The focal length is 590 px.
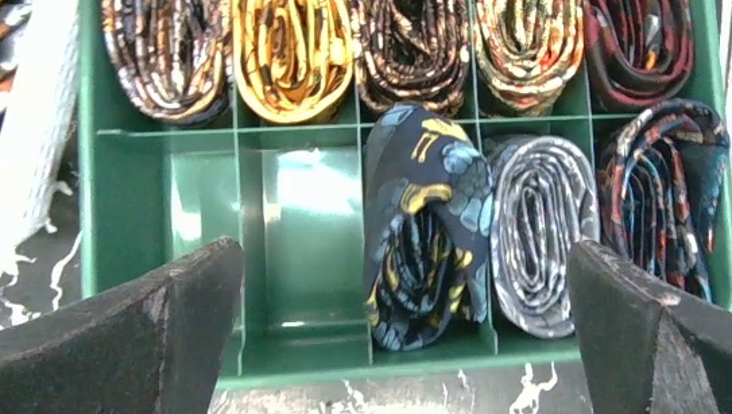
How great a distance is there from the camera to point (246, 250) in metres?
0.322

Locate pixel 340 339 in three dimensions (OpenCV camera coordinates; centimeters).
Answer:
(-1.3, 7.3, 33.1)

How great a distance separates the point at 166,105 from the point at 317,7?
91 mm

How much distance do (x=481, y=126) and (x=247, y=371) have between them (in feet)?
0.545

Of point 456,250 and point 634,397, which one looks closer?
point 634,397

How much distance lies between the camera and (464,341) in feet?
0.950

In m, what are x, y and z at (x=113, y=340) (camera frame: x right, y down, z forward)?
(-0.038, 0.020, 0.095)

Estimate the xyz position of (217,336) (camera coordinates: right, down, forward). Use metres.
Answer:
(-0.033, 0.029, 0.138)

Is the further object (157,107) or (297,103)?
(297,103)

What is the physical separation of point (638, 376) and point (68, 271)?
0.336 meters

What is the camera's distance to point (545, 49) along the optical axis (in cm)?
29.7

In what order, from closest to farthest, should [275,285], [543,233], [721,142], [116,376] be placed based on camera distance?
1. [116,376]
2. [721,142]
3. [543,233]
4. [275,285]

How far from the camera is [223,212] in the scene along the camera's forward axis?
35.1cm

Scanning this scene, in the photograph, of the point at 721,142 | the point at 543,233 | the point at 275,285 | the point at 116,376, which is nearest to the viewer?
the point at 116,376

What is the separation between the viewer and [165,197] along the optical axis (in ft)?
1.146

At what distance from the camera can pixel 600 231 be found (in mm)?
284

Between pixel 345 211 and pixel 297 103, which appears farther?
pixel 345 211

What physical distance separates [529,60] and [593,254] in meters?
0.195

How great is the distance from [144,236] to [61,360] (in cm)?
25.3

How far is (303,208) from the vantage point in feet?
1.149

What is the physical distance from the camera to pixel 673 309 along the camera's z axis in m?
0.090

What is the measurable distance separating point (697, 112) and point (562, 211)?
0.083 metres

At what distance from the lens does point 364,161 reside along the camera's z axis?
0.292m
